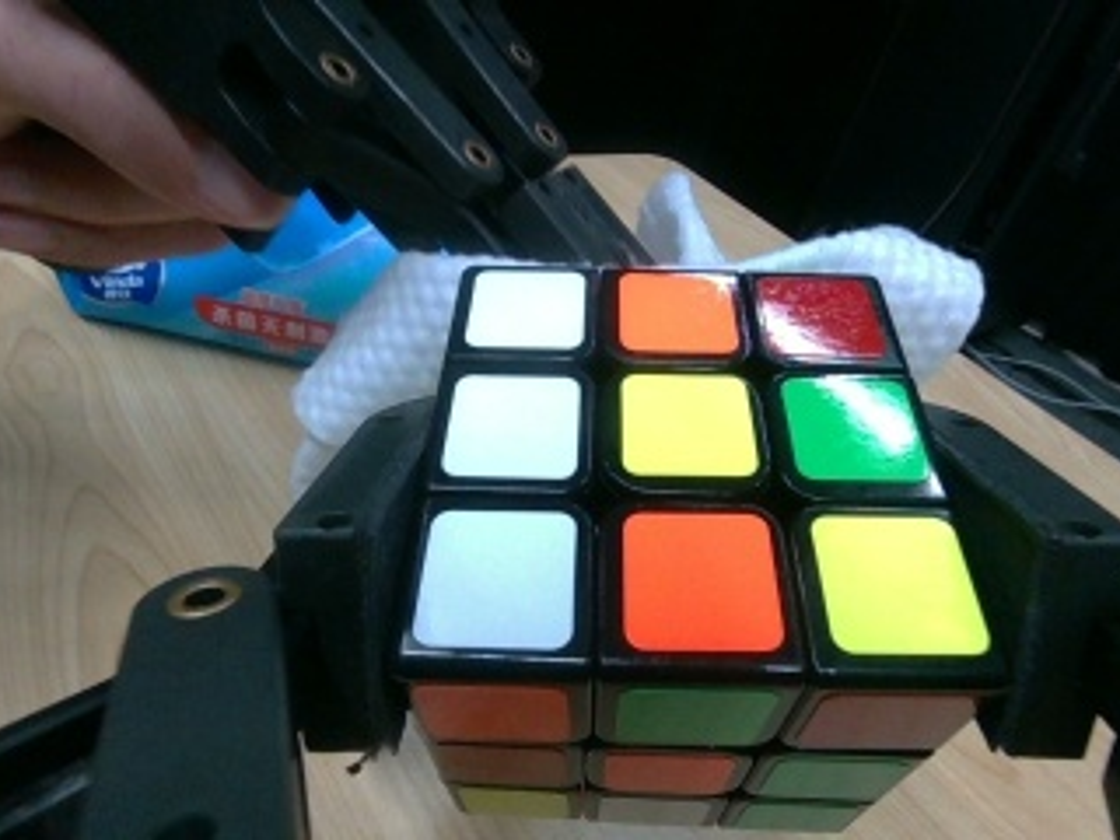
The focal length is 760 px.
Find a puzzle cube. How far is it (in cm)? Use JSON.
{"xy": [691, 456], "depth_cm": 7.4}
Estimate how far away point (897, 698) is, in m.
0.063
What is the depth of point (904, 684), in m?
0.061
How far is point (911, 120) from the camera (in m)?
1.348
